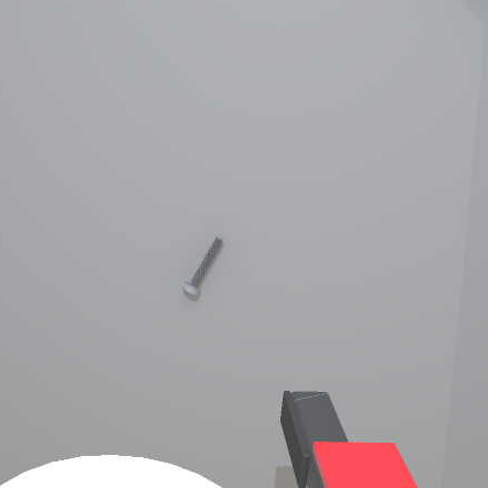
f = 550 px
Lining my fingers up with the bolt takes a sideways move of 3 centimetres to the right.
Lining my fingers up with the spot at (94, 371) takes a sideways move of 3 centimetres to the left.
Lining my fingers up with the spot at (215, 138) takes a sideways move of 4 centimetres to the right.
Lining my fingers up with the spot at (329, 66) takes a sideways move of 10 centimetres to the right.
The distance between the camera and the bolt comes out to 29 centimetres.
